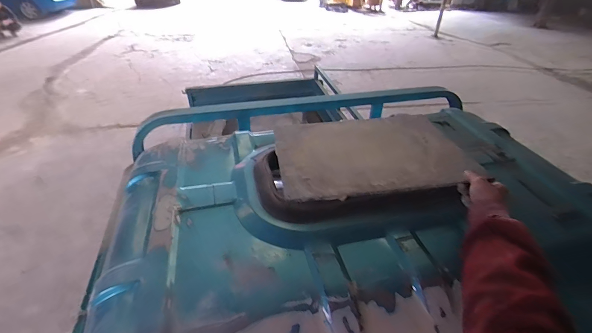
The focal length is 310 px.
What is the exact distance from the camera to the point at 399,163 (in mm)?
706

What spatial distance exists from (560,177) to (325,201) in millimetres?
633

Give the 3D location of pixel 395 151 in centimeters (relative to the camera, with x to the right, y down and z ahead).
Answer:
(24.4, -3.6, 75.3)

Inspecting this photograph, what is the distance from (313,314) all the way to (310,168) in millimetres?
311

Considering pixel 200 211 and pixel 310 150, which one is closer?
pixel 200 211

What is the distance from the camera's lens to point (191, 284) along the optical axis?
50.4 cm

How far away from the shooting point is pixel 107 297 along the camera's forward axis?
1.623 feet

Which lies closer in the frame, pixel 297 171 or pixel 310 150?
pixel 297 171

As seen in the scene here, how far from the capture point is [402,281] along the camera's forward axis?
20.56 inches

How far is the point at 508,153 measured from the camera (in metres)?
0.85

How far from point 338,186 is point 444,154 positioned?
0.983 feet

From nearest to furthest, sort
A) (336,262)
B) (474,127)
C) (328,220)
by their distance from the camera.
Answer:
(336,262) → (328,220) → (474,127)

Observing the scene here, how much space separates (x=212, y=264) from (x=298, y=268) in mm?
151

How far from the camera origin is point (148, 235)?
0.59 meters

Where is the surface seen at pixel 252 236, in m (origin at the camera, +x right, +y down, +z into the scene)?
(-0.082, 0.132, 0.579)

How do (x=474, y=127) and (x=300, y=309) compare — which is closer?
(x=300, y=309)

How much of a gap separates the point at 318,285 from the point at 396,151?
39.9 centimetres

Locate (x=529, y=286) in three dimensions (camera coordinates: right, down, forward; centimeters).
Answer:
(30.0, 15.4, 39.3)

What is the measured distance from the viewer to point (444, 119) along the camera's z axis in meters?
1.02

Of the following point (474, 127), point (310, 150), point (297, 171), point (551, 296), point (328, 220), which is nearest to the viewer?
point (551, 296)

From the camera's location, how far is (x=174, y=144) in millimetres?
860

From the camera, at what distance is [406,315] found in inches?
19.48

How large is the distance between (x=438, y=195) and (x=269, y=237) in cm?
35.8
